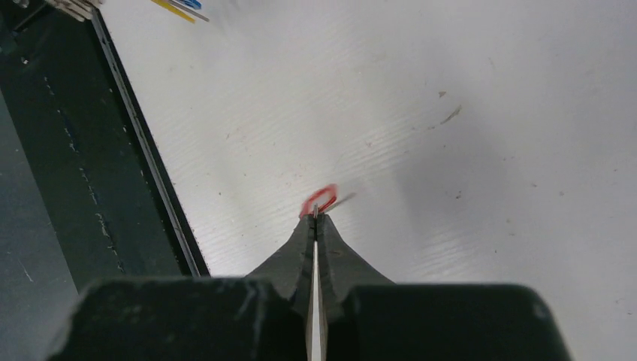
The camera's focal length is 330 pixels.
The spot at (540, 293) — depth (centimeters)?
21.5 centimeters
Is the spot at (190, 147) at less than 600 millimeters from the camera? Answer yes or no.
Yes
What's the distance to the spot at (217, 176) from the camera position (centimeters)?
27.5 centimeters
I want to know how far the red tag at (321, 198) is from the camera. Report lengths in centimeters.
25.2 centimeters
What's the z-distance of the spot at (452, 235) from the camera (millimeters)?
228 millimeters
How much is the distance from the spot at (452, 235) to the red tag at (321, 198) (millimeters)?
99 millimeters
